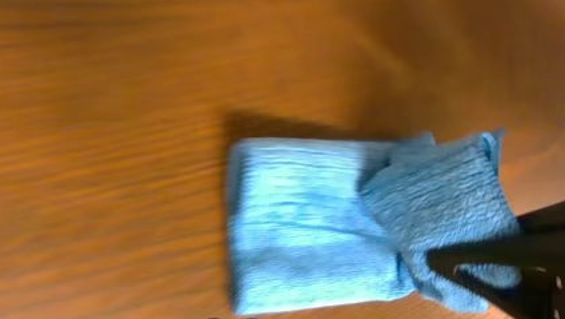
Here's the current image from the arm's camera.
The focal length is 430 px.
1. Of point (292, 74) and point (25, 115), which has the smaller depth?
point (25, 115)
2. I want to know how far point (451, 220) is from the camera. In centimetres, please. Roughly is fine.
25 cm
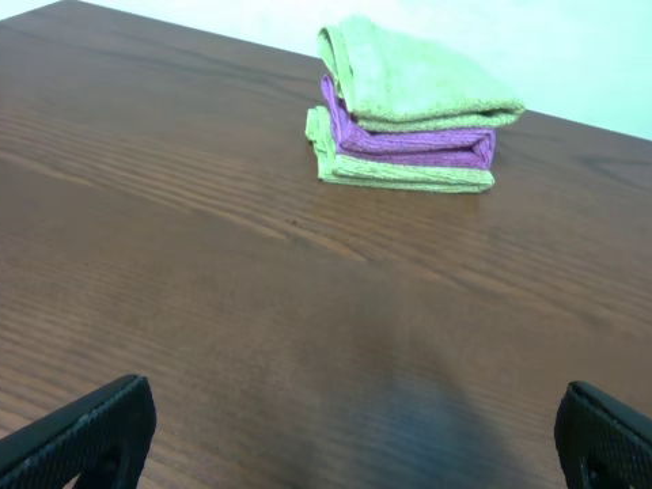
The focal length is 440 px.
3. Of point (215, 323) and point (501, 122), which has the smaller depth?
point (215, 323)
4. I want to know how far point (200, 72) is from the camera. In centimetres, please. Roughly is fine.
52 cm
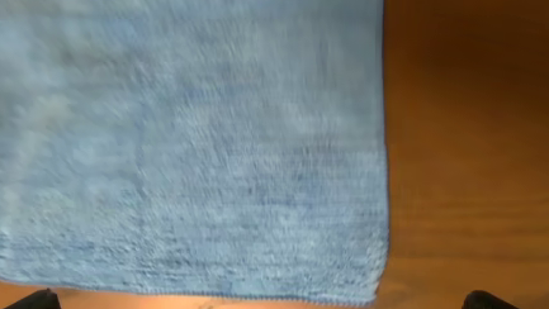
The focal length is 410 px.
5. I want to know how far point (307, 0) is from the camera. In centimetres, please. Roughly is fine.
23 cm
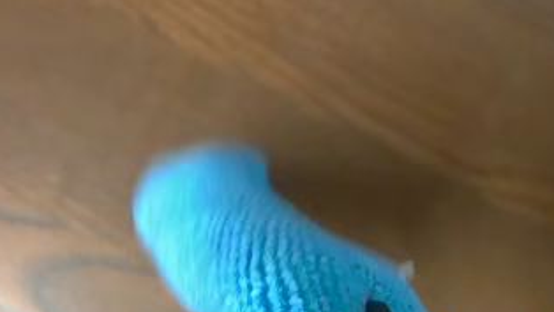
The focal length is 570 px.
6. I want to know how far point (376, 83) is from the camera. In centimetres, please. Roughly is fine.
53 cm
